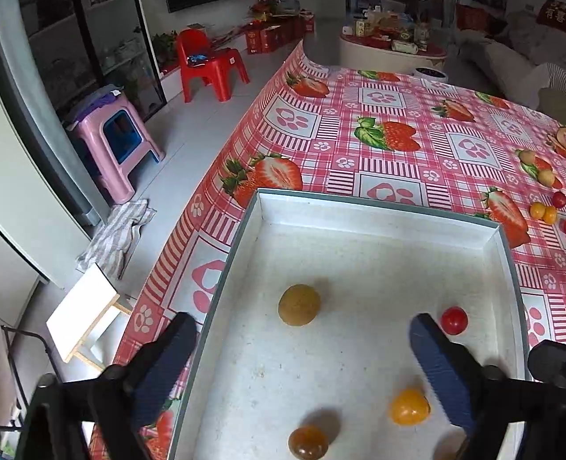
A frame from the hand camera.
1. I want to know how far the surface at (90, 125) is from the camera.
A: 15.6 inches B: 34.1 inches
B
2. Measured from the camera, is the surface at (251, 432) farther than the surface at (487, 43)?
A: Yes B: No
B
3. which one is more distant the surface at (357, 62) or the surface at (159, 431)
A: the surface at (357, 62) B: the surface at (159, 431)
A
